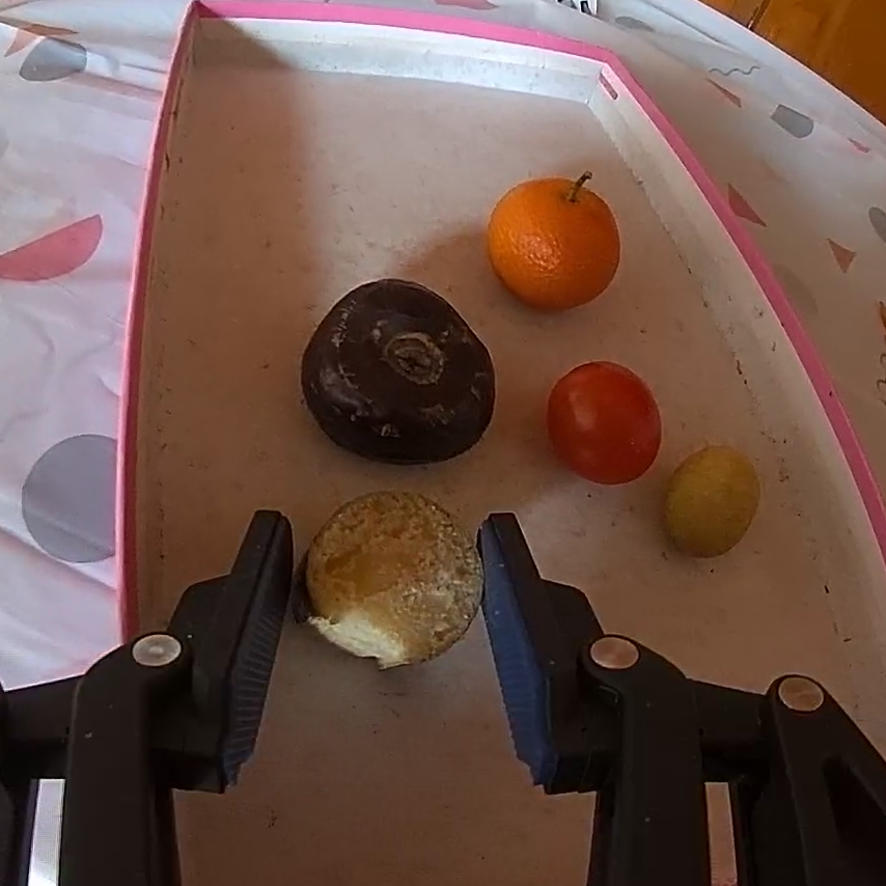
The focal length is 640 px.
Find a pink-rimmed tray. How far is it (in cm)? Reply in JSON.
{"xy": [749, 283], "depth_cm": 18.9}
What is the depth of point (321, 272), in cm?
18.0
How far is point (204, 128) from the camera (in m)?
0.207
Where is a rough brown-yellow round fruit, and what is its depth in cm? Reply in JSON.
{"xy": [396, 586], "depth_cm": 10.6}
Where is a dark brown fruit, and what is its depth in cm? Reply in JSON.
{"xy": [396, 388], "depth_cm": 13.6}
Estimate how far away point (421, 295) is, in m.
0.150
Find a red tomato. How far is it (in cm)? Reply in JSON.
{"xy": [604, 420], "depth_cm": 14.3}
